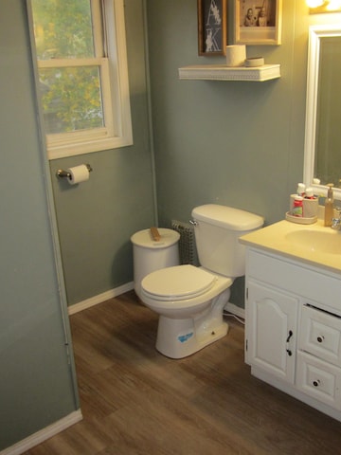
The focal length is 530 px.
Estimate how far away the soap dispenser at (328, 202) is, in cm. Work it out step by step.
Endpoints: (329, 183), (328, 227)
Real span ≈ 20.8 cm
Span in pixels = sqrt((329 - 328)^2 + (227 - 183)^2) = 44 px
Distance = focal length * real span / span in pixels = 530 * 20.8 / 44 = 250.5 cm
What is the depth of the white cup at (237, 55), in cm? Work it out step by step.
Endpoints: (236, 44), (236, 66)
Real span ≈ 11.2 cm
Span in pixels = 66 - 44 = 22 px
Distance = focal length * real span / span in pixels = 530 * 11.2 / 22 = 269.8 cm
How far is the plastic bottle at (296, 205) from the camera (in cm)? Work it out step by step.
Endpoints: (297, 195), (296, 216)
Real span ≈ 10.6 cm
Span in pixels = sqrt((297 - 296)^2 + (216 - 195)^2) = 21 px
Distance = focal length * real span / span in pixels = 530 * 10.6 / 21 = 267.5 cm
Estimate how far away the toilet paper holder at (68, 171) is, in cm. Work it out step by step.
Endpoints: (56, 174), (92, 169)
Real span ≈ 21.4 cm
Span in pixels = sqrt((92 - 56)^2 + (174 - 169)^2) = 36 px
Distance = focal length * real span / span in pixels = 530 * 21.4 / 36 = 315.1 cm
